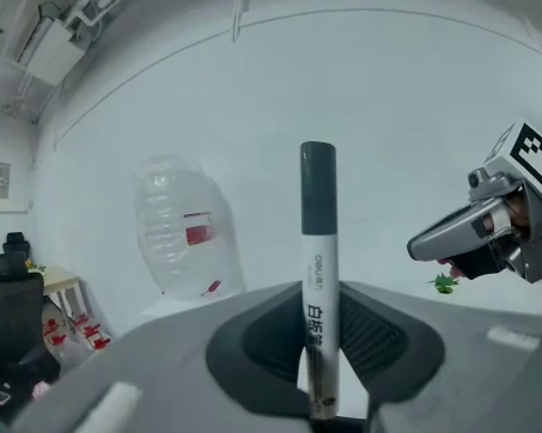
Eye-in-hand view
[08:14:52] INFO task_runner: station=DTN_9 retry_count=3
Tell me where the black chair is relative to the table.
The black chair is next to the table, at the left side of the picture.
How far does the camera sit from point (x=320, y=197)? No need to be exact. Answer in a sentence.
Point (x=320, y=197) sits 79 mm from the camera.
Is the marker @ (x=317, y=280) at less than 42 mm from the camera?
No.
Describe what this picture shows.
A gripper holds a whiteboard marker upright in a white-walled room, with a large clear plastic bottle behind it, another gripper-like device at the right, and a chair and table at the far left.
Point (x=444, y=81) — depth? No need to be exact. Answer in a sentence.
Looking through the camera, point (x=444, y=81) is about 424 mm away.
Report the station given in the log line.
The station is DTN_9.
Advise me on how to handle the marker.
Grip it gently but firmly around the barrel, and keep the cap on until you need to write.
